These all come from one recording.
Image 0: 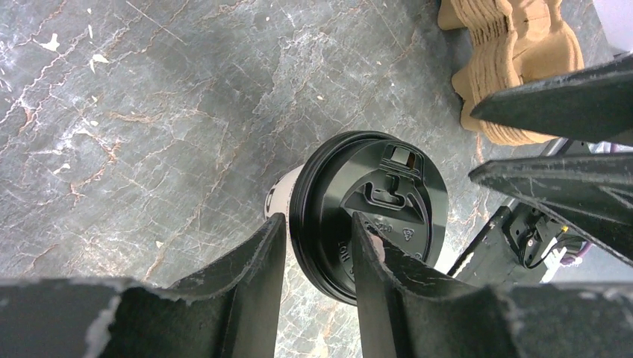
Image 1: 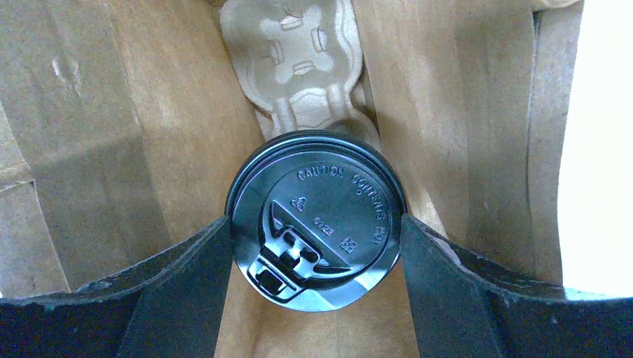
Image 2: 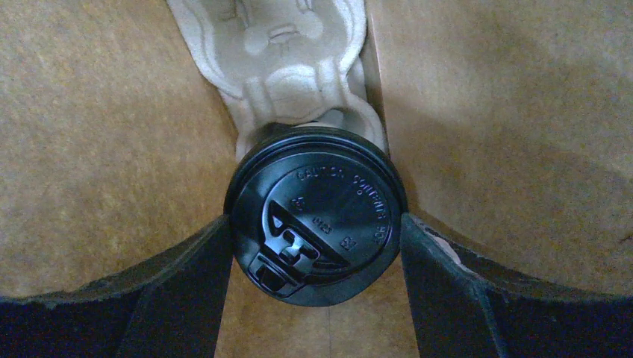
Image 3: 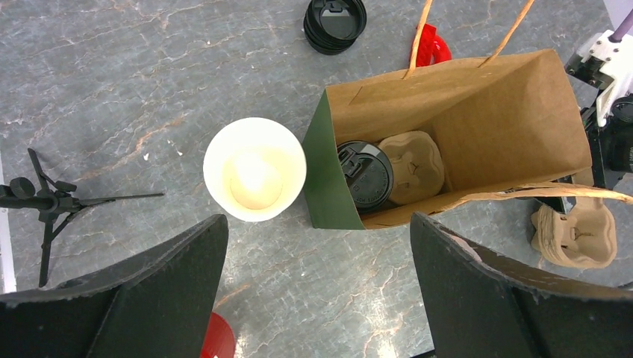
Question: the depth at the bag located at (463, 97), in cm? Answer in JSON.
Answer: {"answer_cm": 36.8}

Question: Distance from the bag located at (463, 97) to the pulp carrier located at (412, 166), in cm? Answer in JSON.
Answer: {"answer_cm": 16.1}

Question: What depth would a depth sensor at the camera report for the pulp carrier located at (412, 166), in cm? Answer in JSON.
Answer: {"answer_cm": 51.0}

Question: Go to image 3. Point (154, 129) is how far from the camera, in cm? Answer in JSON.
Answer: {"answer_cm": 48.1}

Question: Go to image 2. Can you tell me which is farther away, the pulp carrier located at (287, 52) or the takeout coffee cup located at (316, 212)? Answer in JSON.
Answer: {"answer": "pulp carrier"}

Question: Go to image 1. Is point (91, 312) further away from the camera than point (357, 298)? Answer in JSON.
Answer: {"answer": false}

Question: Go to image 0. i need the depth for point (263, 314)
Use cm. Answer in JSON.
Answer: {"answer_cm": 8.7}

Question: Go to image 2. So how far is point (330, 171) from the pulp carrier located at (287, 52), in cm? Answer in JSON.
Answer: {"answer_cm": 9.9}

